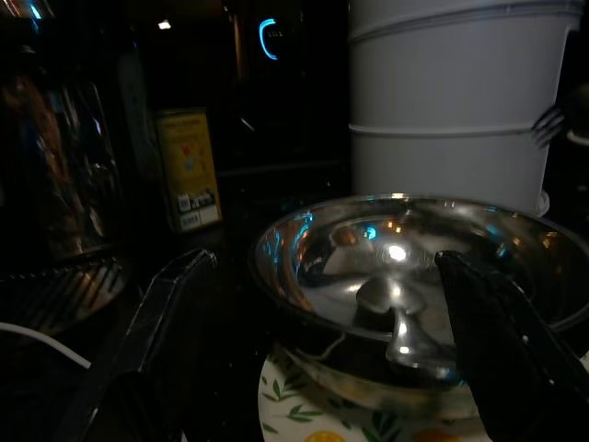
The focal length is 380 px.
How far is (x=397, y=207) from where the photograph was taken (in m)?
0.243

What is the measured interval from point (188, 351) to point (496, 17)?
0.337m

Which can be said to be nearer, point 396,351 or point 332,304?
point 396,351

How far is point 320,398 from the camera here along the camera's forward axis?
175 mm

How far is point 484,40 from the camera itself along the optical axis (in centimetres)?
30.3

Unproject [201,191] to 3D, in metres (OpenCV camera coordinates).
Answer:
(-0.118, -0.034, 0.461)

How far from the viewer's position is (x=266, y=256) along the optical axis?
202 mm

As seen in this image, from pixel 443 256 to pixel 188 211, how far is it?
387 millimetres

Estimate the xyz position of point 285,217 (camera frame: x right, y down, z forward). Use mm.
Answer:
(-7, -1, 231)

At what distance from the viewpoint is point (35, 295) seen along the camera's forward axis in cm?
30.4

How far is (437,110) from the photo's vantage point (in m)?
0.337

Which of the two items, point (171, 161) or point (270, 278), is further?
point (171, 161)

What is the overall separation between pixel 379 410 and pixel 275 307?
0.194ft

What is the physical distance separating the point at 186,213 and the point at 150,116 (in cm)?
11.6

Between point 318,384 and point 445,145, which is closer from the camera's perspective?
point 318,384

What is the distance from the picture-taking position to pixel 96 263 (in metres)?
0.350

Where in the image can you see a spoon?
(398,323)

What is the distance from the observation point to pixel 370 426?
15.8 centimetres
